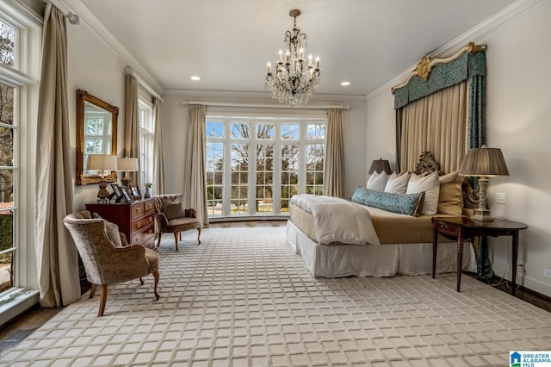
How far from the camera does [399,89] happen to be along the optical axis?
509 centimetres

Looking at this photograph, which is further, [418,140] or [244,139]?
[244,139]

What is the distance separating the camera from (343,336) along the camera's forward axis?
205 cm

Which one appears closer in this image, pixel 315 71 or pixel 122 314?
pixel 122 314

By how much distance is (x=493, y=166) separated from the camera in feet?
9.34

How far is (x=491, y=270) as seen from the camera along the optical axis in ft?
10.7

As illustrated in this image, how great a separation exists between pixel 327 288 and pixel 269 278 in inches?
25.6

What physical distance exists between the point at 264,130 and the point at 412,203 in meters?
4.28

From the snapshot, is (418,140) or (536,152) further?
(418,140)

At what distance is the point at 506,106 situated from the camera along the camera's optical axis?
3.13 m

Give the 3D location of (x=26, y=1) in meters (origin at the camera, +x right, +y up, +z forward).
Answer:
(-2.10, 1.54, 2.38)

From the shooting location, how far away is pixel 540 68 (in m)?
2.78

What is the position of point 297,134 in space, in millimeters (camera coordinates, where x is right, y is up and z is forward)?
(541, 1200, 6953)

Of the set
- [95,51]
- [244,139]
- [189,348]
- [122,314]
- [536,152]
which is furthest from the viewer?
[244,139]

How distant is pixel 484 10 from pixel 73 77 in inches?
178

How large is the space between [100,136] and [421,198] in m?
4.05

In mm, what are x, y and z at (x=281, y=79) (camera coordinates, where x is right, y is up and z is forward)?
(76, 1217, 3309)

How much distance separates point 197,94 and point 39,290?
4728 millimetres

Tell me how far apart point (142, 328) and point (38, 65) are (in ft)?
8.05

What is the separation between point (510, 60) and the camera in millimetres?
3080

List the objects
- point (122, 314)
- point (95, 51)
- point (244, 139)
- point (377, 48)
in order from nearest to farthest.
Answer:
1. point (122, 314)
2. point (95, 51)
3. point (377, 48)
4. point (244, 139)

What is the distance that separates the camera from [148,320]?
2.25 meters

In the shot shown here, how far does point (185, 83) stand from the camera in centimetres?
570
